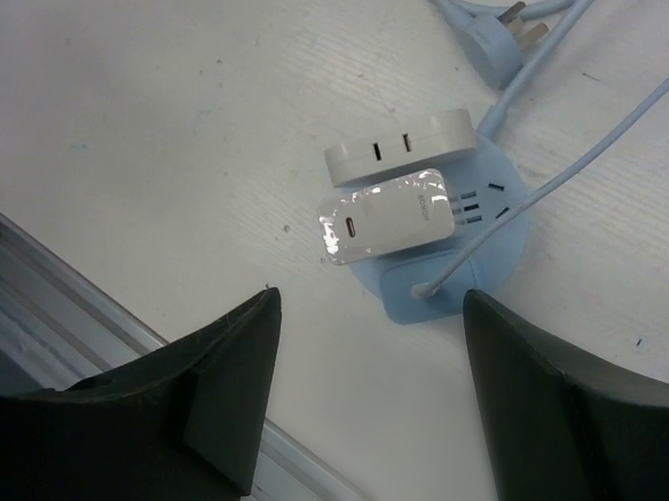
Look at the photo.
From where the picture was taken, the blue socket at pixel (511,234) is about 22.7 centimetres away.
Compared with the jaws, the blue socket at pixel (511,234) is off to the right.
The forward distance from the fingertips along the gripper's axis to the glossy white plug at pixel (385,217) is 4.3 centimetres.
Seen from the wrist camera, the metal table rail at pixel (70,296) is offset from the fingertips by 22.7 centimetres to the left.
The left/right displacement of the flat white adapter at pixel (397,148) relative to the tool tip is 1.0 centimetres to the right.
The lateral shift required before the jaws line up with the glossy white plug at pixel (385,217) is 0.5 centimetres to the right.
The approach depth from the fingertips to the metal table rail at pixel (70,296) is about 10.2 centimetres.
